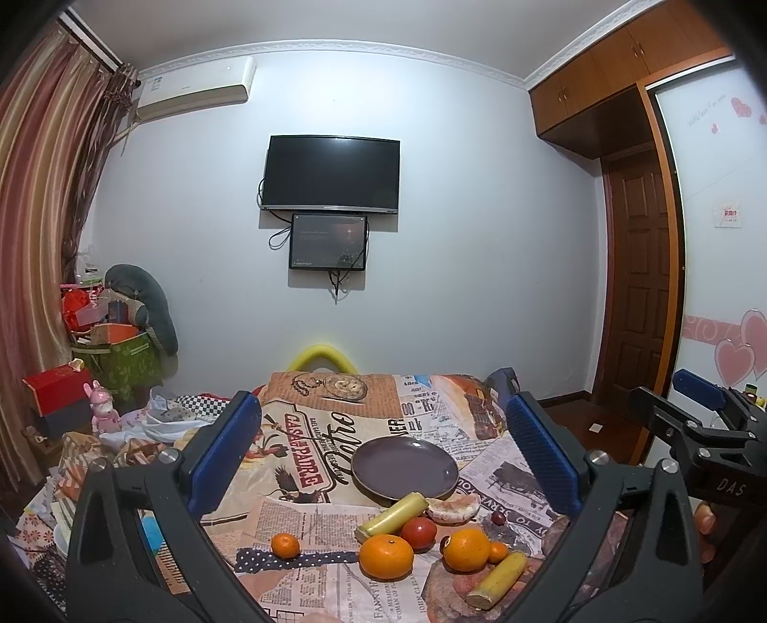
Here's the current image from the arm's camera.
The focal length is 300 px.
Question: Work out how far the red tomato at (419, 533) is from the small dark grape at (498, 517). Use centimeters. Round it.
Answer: About 15 centimeters.

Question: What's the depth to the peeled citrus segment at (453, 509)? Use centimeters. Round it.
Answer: 37 centimeters from the camera.

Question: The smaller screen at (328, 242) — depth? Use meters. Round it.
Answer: Roughly 1.44 meters.

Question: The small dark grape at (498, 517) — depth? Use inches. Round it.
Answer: Approximately 14 inches.

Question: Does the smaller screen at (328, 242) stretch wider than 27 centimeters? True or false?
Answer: true

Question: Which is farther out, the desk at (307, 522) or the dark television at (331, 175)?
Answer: The dark television is the more distant one.

